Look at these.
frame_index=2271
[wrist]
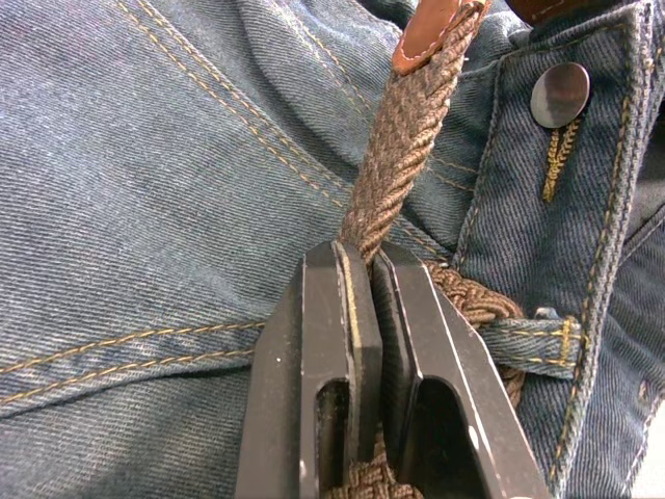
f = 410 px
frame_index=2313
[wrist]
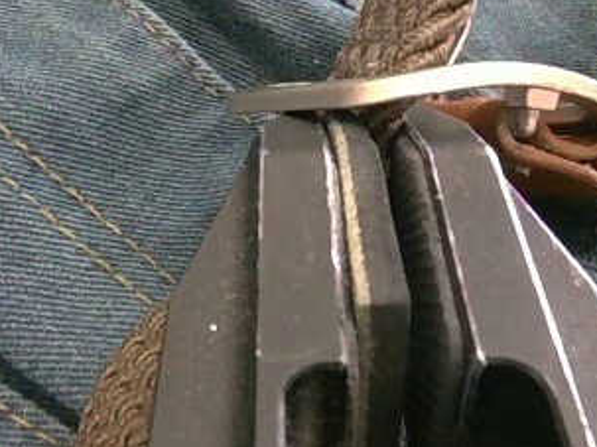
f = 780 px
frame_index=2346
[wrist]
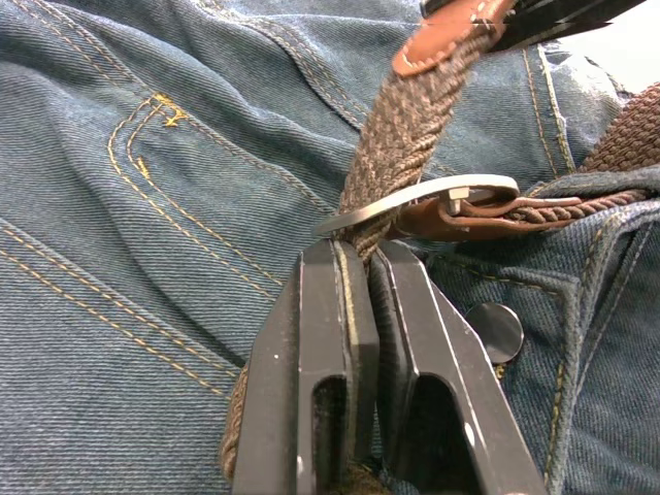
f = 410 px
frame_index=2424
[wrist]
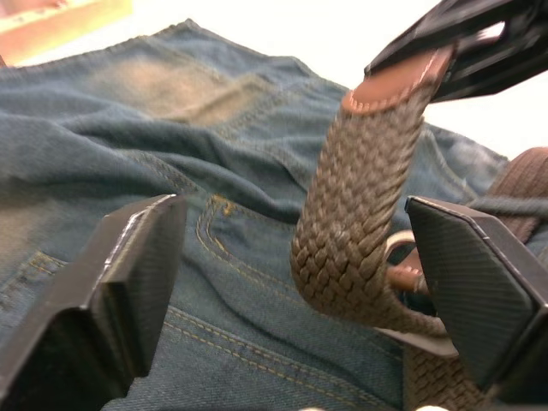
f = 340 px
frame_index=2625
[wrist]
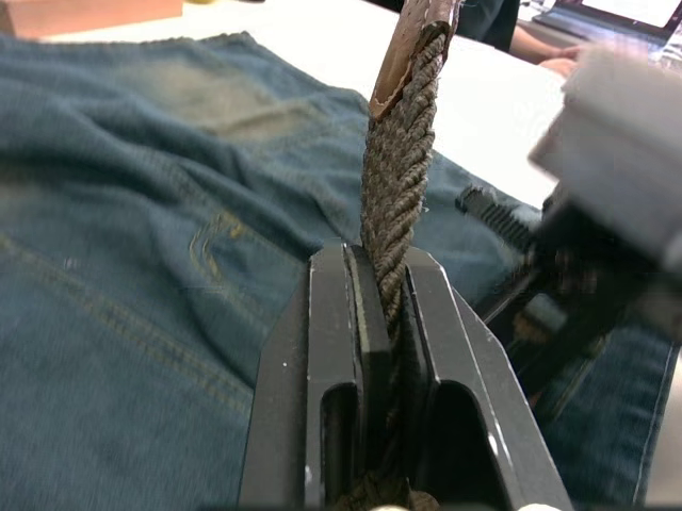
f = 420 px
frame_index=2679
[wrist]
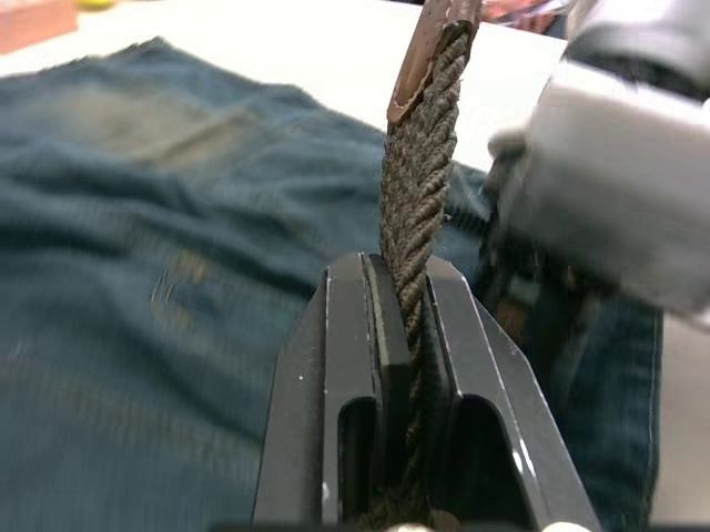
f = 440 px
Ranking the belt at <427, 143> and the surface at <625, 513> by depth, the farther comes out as the surface at <625, 513>.
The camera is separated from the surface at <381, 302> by 2.8in.
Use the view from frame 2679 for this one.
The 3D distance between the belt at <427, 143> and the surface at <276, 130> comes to 12.4in.
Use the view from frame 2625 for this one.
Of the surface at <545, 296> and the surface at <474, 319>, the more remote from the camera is the surface at <545, 296>.
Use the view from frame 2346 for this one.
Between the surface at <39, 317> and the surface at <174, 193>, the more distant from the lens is the surface at <174, 193>.
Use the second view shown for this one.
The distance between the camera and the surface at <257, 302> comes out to 2.5in.
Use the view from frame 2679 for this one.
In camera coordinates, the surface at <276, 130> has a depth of 14.6in.
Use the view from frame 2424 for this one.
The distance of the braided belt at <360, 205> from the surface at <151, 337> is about 2.7in.
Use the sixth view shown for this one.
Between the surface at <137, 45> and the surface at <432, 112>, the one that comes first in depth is the surface at <432, 112>.
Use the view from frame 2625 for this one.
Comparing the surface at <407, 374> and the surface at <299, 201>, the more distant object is the surface at <299, 201>.
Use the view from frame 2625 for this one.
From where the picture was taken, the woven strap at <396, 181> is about 3.1in away.
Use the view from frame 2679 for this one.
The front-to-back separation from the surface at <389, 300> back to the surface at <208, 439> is 4.3in.
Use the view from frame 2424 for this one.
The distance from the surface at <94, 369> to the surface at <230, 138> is 9.9in.
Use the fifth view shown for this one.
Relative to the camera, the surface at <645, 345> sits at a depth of 9.0in.
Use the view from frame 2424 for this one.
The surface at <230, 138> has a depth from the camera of 11.6in.
